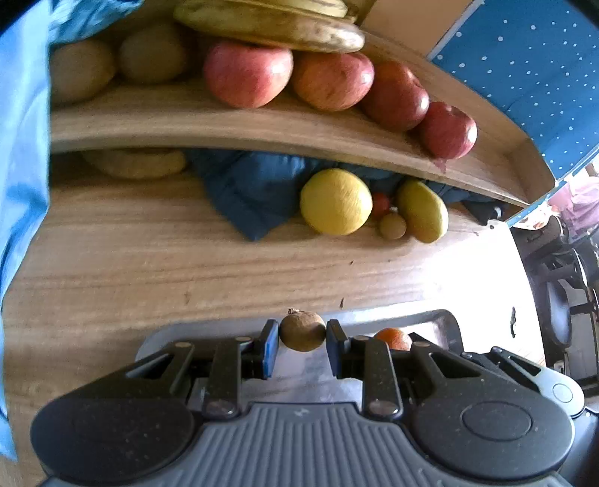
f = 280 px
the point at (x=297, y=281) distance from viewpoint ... 22.2cm
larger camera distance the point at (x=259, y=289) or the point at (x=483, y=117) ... The point at (x=483, y=117)
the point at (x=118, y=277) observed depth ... 16.9cm
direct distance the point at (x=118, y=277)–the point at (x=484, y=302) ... 39.8cm
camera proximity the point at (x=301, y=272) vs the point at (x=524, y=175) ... The point at (x=301, y=272)
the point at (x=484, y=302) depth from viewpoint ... 30.5cm
